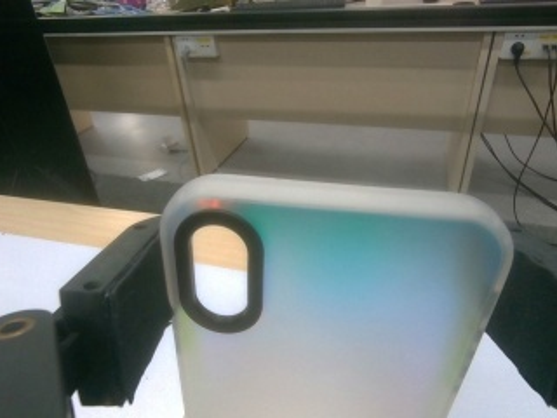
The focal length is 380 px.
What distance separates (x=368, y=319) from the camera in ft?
0.267

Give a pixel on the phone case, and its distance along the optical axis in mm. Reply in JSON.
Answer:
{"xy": [352, 305], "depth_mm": 80}

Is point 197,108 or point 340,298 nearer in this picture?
point 340,298

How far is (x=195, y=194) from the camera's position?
7.3 cm

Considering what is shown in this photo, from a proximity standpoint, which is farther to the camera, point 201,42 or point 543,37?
point 201,42

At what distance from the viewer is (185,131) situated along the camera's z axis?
5.722 ft

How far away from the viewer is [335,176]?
184.9 cm

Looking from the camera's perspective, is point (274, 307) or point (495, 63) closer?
point (274, 307)

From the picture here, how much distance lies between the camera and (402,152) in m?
2.043

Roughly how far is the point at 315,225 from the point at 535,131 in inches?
61.75

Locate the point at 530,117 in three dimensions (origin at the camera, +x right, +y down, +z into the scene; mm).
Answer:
(883, -321, 1303)

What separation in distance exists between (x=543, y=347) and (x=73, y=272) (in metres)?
0.408

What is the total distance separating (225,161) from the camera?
6.702ft

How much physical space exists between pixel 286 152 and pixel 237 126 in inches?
12.33

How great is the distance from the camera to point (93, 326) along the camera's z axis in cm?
6.9

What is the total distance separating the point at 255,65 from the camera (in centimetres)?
150.2

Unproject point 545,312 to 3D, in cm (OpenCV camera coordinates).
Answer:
(5.5, 2.1, 7.6)

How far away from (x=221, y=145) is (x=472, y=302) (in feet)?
6.369
